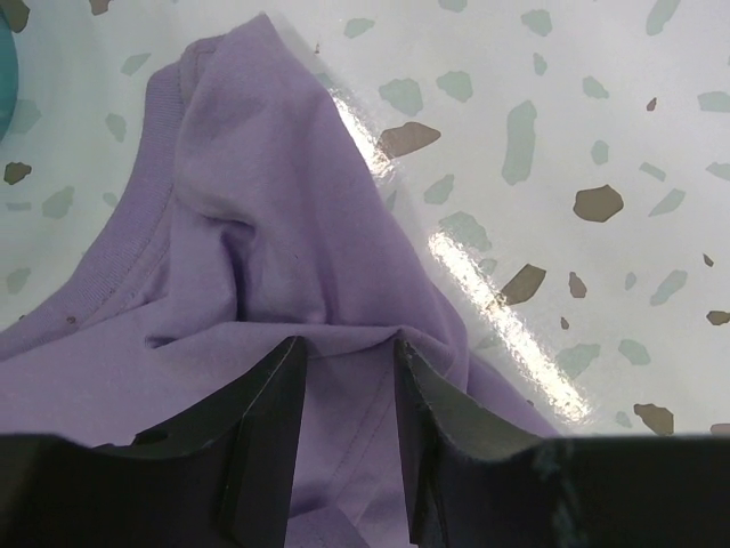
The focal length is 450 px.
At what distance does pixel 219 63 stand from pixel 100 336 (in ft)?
0.384

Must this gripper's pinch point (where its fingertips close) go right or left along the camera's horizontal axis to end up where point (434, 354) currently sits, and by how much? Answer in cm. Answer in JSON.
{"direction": "right", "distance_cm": 3.1}

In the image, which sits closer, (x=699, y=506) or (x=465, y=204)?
(x=699, y=506)

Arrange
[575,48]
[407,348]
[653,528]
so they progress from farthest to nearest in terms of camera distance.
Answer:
1. [575,48]
2. [407,348]
3. [653,528]

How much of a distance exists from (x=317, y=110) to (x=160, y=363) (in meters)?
0.116

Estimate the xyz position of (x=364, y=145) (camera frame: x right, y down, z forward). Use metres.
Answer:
(-0.003, -0.052, 0.176)

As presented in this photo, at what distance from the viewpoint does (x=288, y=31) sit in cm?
17.3

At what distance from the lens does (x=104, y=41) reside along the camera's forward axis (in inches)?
6.94

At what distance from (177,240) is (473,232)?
117 mm

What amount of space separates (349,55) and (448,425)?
148 mm

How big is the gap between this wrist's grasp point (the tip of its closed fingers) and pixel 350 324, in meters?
0.015

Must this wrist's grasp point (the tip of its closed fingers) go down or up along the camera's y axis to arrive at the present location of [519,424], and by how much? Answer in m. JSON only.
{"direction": "down", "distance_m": 0.034}

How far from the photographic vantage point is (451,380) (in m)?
0.168

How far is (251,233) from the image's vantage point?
165 mm

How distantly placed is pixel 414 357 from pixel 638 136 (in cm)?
12.8

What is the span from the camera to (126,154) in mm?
180

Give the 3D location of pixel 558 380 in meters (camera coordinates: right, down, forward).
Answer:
(0.076, 0.042, 0.180)

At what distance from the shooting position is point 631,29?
6.57 inches

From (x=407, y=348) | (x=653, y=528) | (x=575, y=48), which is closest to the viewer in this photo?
(x=653, y=528)

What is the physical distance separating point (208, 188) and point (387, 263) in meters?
0.065

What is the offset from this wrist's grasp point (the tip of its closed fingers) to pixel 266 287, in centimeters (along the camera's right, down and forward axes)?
(-2.9, -2.1, 1.0)

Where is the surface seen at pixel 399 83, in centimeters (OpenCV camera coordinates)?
(1.1, -7.6, 17.3)

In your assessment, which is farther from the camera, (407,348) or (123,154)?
(123,154)

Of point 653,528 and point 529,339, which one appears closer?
point 653,528

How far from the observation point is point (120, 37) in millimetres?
176

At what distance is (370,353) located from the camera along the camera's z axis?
0.521 ft

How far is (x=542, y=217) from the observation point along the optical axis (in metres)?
0.175
